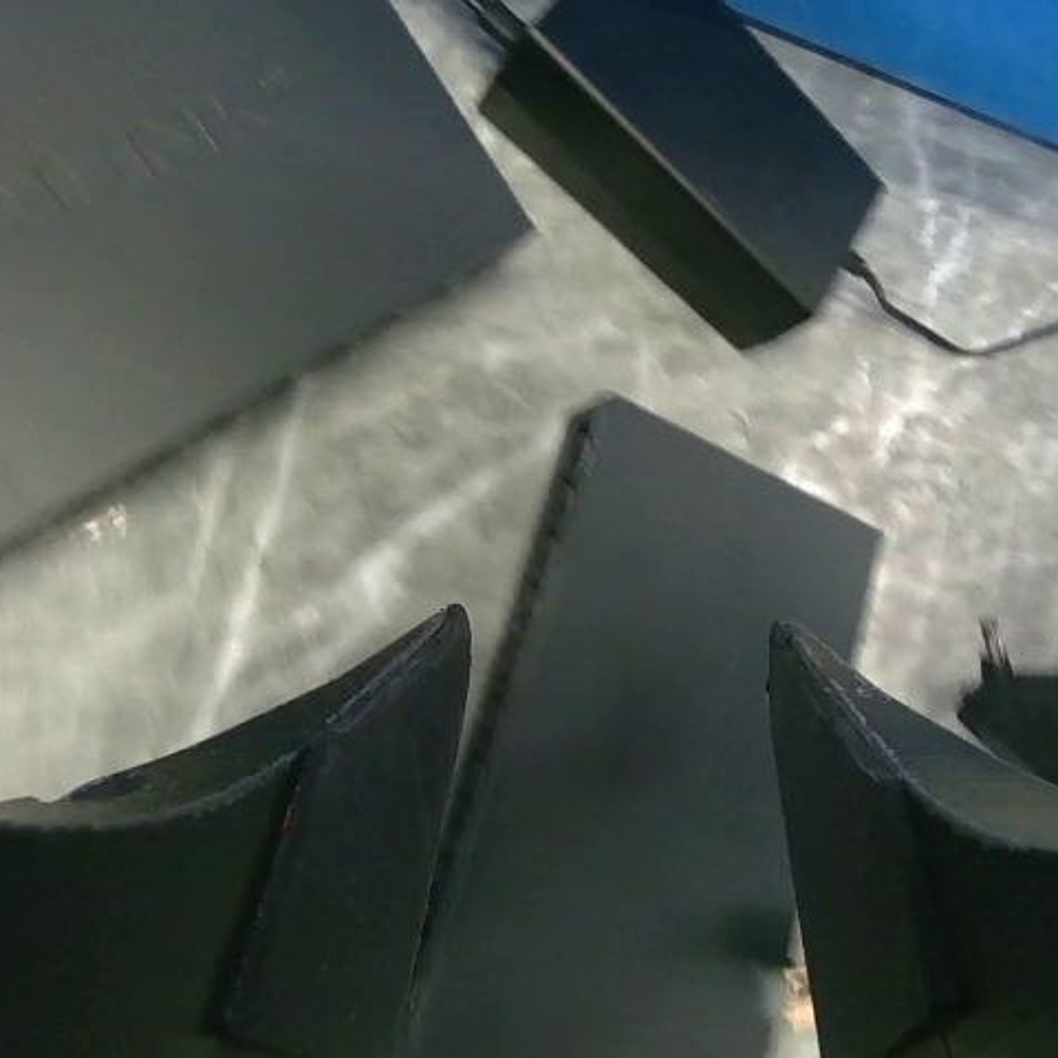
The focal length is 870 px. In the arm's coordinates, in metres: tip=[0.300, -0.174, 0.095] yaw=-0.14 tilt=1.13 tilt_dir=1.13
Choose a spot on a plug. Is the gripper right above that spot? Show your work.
Plug: pixel (651, 104)
Where the gripper would land: (457, 645)
Offset right in the image ≈ 0.028 m
Offset up in the image ≈ 0.135 m
Image right, in the arm's axes = (cos(yaw), sin(yaw)) = (cos(-0.14), sin(-0.14)) = (0.990, -0.140)
Image up, in the arm's axes = (-sin(yaw), cos(yaw)) = (0.140, 0.990)
Move = offset right · image right + offset up · image up = 0.028 · (0.990, -0.140) + 0.135 · (0.140, 0.990) = (0.047, 0.130) m
New position = tip + move = (0.300, -0.174) + (0.047, 0.130) = (0.347, -0.044) m
Length of the move = √(0.047² + 0.130²) = 0.138 m
Lined up (within 0.02 m)? 0.138 ≥ 0.02, so no
